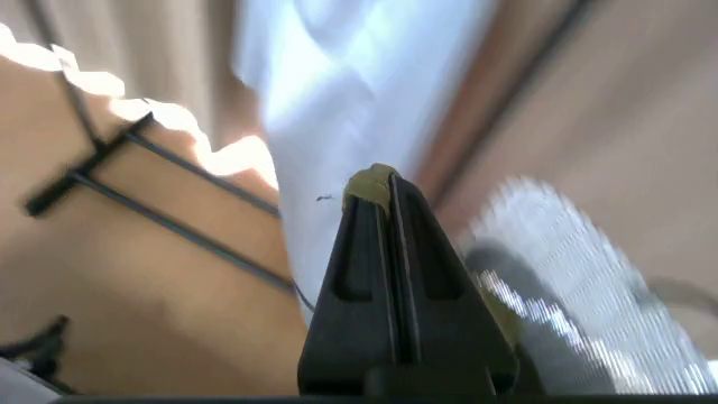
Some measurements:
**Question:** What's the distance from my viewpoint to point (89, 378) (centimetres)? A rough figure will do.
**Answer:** approximately 65 cm

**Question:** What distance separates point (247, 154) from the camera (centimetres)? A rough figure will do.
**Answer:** approximately 96 cm

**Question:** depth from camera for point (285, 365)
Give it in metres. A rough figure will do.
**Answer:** approximately 0.74 m

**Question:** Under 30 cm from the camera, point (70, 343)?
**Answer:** no

